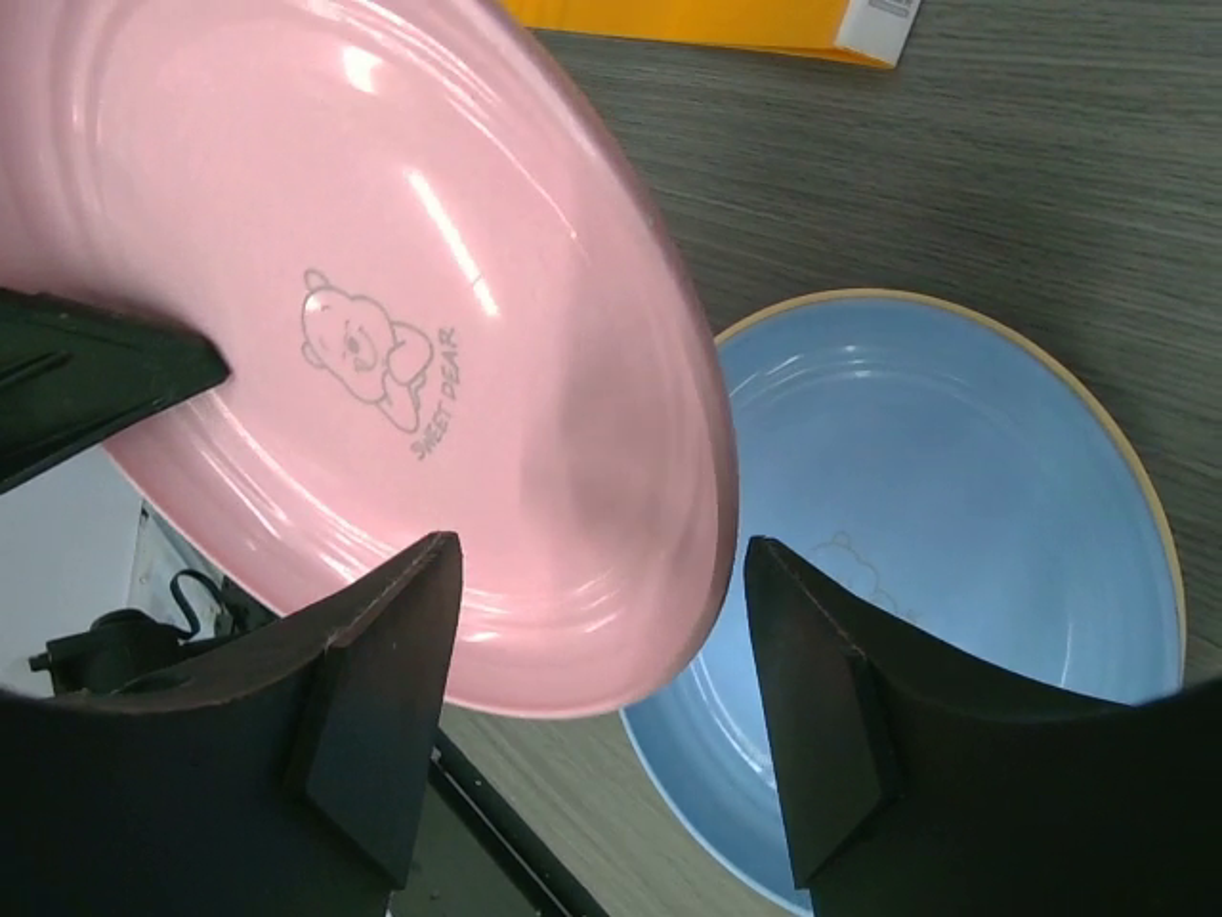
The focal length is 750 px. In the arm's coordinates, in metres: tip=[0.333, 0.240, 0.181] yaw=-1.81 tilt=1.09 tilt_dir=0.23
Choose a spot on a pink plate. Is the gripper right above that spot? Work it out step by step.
Pink plate: pixel (375, 195)
Going straight down, the gripper lands at: (635, 544)
Error right in the picture ~ -0.031 m
Error up in the picture ~ 0.069 m
Picture right, in the arm's axes = (cos(yaw), sin(yaw)) = (cos(-1.81), sin(-1.81)) = (-0.237, -0.972)
Picture up, in the arm's axes = (-sin(yaw), cos(yaw)) = (0.972, -0.237)
Move = error right * picture right + error up * picture up = -0.031 * (-0.237, -0.972) + 0.069 * (0.972, -0.237) = (0.074, 0.014) m
Goal = tip + move = (0.333, 0.240) + (0.074, 0.014) = (0.407, 0.254) m
Distance to move = sqrt(0.074**2 + 0.014**2) = 0.075 m
Lined up (within 0.02 m)? 0.075 >= 0.02, so no
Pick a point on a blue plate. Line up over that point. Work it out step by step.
Blue plate: pixel (923, 453)
Going straight down, the gripper lands at: (635, 544)
Error right in the picture ~ 0.017 m
Error up in the picture ~ 0.024 m
Picture right, in the arm's axes = (cos(yaw), sin(yaw)) = (cos(-1.81), sin(-1.81)) = (-0.237, -0.972)
Picture up, in the arm's axes = (-sin(yaw), cos(yaw)) = (0.972, -0.237)
Move = error right * picture right + error up * picture up = 0.017 * (-0.237, -0.972) + 0.024 * (0.972, -0.237) = (0.019, -0.022) m
Goal = tip + move = (0.333, 0.240) + (0.019, -0.022) = (0.352, 0.218) m
Distance to move = sqrt(0.019**2 + (-0.022)**2) = 0.029 m
Lined up before the move (within 0.02 m)? 0.029 >= 0.02, so no
